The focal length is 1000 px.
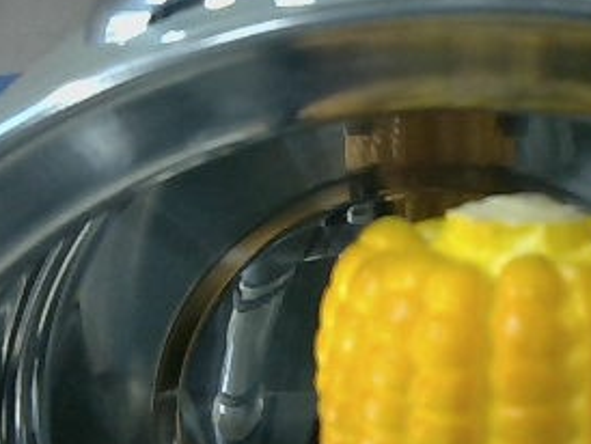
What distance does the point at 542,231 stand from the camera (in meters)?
0.129

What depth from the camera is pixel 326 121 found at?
14.3 centimetres

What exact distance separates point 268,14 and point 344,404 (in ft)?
0.171

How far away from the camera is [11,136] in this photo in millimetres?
137

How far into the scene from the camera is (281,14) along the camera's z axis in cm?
13.3

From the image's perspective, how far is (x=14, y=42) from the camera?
266 millimetres

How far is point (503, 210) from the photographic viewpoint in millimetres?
134

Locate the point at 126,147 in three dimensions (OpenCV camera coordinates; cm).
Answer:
(-2.3, -1.0, 14.1)

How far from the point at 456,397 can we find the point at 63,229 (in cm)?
6.2

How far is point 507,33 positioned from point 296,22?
28mm

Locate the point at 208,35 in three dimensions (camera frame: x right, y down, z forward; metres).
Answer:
(-0.012, -0.025, 0.134)

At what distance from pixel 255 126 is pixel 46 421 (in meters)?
0.108

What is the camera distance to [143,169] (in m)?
0.144

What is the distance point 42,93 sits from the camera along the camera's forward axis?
0.140 m

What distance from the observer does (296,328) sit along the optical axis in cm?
24.1

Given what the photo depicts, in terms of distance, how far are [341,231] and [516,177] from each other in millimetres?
43

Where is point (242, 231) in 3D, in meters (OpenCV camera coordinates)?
(-0.011, 0.002, 0.224)

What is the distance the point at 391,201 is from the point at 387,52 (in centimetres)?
8.5
